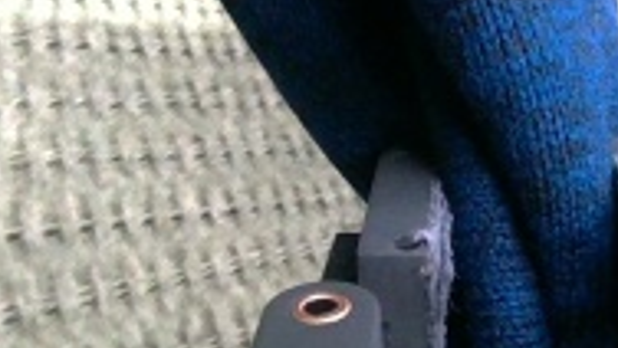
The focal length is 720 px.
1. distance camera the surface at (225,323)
10.3 inches or so.
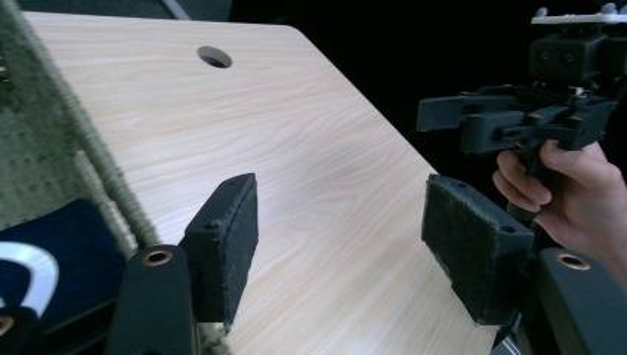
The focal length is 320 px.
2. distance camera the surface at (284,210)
13.7 inches or so.
